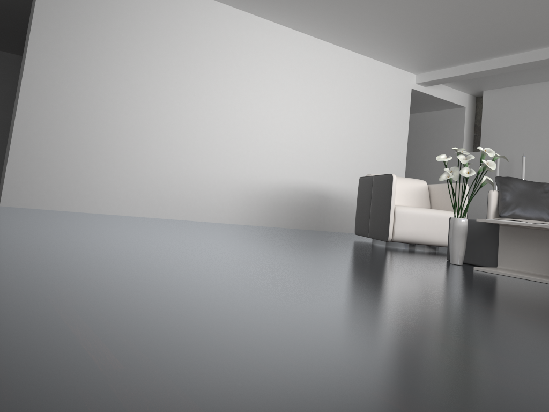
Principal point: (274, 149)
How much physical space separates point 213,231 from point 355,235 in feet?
8.18

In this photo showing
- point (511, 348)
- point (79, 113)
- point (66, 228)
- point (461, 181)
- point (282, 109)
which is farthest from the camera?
point (461, 181)

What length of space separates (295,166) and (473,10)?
2.67 m

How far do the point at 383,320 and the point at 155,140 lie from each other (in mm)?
4055

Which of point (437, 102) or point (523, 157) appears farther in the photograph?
point (437, 102)

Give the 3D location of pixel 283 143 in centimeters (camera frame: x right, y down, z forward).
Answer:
(11, -7, 586)

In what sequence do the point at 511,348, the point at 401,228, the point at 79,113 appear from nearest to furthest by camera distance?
the point at 511,348 → the point at 401,228 → the point at 79,113

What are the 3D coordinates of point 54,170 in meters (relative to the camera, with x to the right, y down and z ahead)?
(-2.04, 0.20, 4.38)

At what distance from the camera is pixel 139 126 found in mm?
4842

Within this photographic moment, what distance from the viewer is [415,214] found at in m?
4.23

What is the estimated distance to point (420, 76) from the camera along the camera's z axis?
7.25 m

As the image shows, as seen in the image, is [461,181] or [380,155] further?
[461,181]

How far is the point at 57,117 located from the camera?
4405 mm

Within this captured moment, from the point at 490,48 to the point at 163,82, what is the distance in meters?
4.03

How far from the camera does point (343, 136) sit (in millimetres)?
6430

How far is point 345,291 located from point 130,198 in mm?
3587

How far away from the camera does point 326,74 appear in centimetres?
630

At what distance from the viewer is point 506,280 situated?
98.2 inches

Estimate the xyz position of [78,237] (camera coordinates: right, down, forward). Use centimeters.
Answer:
(-97, 44, 234)

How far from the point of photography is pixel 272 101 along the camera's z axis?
5786mm

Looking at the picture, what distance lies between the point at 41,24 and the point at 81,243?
3007 millimetres

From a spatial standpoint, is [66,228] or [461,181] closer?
[66,228]

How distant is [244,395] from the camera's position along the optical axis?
0.65m
